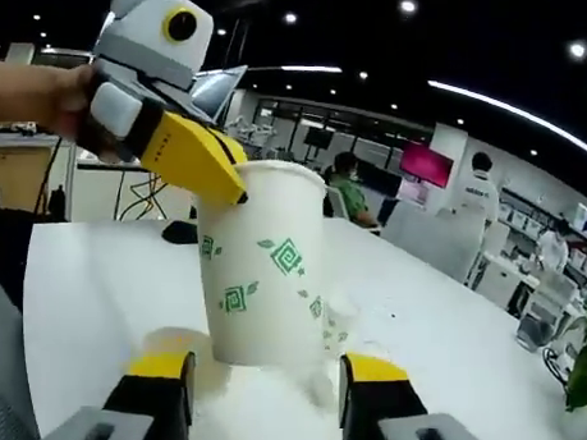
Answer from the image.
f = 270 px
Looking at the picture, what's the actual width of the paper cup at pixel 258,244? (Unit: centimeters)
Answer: 5.3 cm
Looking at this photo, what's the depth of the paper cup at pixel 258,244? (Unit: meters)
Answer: 0.106 m
